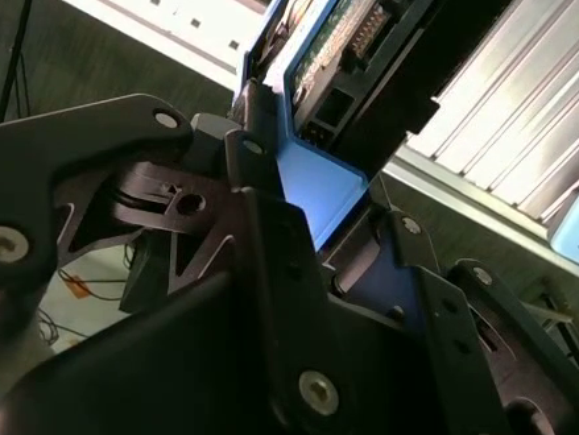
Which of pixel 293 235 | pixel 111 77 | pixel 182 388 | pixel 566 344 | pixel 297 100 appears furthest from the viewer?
pixel 566 344

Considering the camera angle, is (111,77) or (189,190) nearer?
(189,190)

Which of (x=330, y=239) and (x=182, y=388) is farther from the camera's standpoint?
(x=330, y=239)

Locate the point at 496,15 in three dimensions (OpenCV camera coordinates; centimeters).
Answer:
(4.5, -4.4, 11.1)

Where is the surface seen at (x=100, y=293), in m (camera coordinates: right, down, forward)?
(-0.550, 0.220, 1.515)

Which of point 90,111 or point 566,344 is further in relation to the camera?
point 566,344

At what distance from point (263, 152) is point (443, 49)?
4.7cm

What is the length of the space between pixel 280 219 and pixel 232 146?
0.03 m

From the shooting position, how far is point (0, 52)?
120.4 centimetres

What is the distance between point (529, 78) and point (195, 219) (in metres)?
0.48

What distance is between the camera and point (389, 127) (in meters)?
0.13

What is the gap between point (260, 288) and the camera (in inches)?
3.07

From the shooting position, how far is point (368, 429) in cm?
7.5

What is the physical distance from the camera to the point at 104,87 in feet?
4.16

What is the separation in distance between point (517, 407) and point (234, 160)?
7.6cm

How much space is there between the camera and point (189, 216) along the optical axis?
0.11 m

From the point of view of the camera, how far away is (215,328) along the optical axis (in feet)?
0.25

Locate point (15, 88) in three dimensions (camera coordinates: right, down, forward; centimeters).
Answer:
(-65.2, -30.5, 118.9)

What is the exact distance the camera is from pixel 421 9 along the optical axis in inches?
4.42

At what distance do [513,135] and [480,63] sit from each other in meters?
0.09

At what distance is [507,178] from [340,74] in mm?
495

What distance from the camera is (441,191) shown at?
57.1cm

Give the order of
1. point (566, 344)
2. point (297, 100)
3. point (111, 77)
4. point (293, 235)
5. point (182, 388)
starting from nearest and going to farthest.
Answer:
point (182, 388) < point (293, 235) < point (297, 100) < point (111, 77) < point (566, 344)
